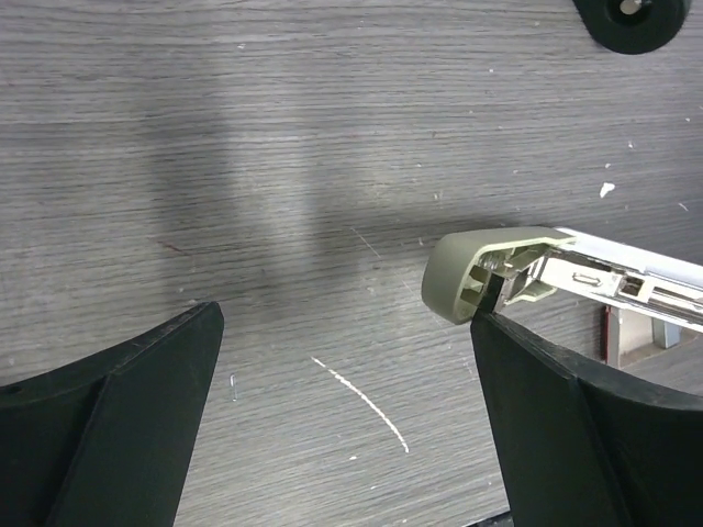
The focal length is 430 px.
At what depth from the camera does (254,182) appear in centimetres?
17.4

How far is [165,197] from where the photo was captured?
164 millimetres

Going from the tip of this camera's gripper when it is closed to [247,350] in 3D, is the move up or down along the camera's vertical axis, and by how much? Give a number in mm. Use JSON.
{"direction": "down", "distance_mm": 20}

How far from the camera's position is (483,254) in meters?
0.158

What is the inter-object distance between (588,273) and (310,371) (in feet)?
0.430

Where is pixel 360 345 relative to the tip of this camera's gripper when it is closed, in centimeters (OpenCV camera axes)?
(0.7, 2.1, 5.5)

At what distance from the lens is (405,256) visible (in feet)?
0.666

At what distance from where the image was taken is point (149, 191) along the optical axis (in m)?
0.162

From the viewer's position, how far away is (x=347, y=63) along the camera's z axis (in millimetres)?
176

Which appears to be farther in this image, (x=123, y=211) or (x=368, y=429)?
(x=368, y=429)

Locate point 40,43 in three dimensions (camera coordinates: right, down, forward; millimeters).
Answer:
(-104, -74, 142)

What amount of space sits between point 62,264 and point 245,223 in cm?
6.8

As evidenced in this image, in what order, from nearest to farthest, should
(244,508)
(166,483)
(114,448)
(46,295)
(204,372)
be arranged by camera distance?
(114,448) → (166,483) → (204,372) → (46,295) → (244,508)

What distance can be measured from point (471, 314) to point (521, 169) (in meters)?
0.099

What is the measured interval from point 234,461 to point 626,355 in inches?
9.41

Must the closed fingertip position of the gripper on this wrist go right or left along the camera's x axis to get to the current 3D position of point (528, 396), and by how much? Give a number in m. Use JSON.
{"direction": "right", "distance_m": 0.044}

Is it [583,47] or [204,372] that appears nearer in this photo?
[204,372]

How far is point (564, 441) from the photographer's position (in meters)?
0.085

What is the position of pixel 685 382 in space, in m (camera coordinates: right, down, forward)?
(0.231, 0.081, 0.294)

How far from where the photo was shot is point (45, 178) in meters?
0.150

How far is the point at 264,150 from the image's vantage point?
0.567 feet

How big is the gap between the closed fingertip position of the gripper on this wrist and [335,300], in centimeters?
4.7

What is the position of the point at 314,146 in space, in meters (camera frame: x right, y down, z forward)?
(-0.015, -0.049, 0.179)

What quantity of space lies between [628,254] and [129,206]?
0.209m

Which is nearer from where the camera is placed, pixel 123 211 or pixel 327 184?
pixel 123 211

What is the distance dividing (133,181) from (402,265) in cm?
11.8

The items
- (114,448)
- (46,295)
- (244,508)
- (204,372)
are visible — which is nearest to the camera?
(114,448)
